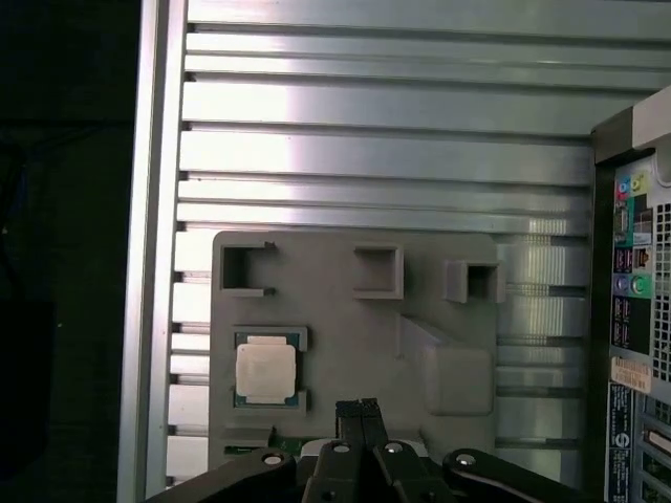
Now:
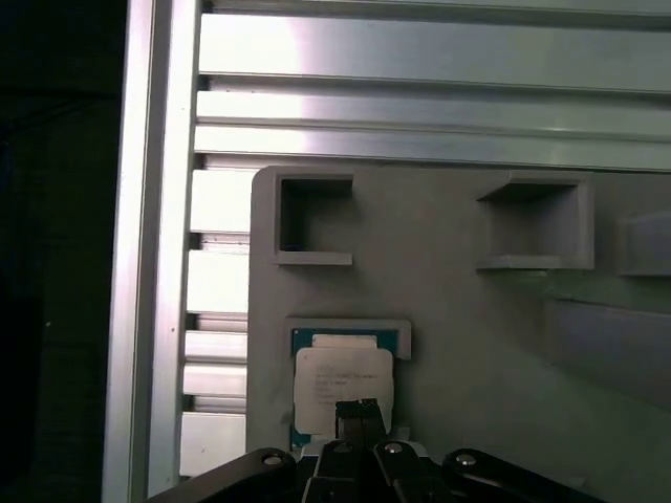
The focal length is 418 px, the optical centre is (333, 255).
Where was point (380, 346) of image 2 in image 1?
[288, 343]
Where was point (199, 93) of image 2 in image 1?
[180, 182]
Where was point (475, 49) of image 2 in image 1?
[356, 153]
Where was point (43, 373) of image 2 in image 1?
[56, 369]
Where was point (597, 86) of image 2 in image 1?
[434, 177]
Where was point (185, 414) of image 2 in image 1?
[171, 386]
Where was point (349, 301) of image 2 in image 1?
[273, 315]
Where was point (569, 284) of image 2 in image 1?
[411, 304]
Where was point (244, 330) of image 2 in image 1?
[208, 333]
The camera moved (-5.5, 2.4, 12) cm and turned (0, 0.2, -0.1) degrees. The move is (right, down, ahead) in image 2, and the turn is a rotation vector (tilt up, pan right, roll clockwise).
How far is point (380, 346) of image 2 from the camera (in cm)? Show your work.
Same point in image 1: (288, 343)
Lens distortion: small
Corrected for the turn = (288, 343) rotated by (0, -0.2, 0.1) degrees = (286, 343)
Disparity in x = 286 - 380 = -94 px
Pixels from centre = 286 - 333 = -47 px
Depth = (focal length * move right - pixels from centre * move ahead) / disparity = (418 * (-5.5) - (-47) * 12) / (-94) = (-2299 - (-564)) / (-94) = -1735 / (-94) = 18.5 cm
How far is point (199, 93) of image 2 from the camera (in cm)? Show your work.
Same point in image 1: (180, 182)
Lens distortion: small
Corrected for the turn = (180, 182) rotated by (0, -0.2, 0.1) degrees = (178, 182)
Disparity in y = 182 - 93 = 89 px
Pixels from centre = 182 - 255 = -73 px
Depth = (focal length * move down - pixels from centre * move ahead) / disparity = (418 * 2.4 - (-73) * 12) / 89 = (1003.2 - (-876)) / 89 = 1879.2 / 89 = 21.1 cm
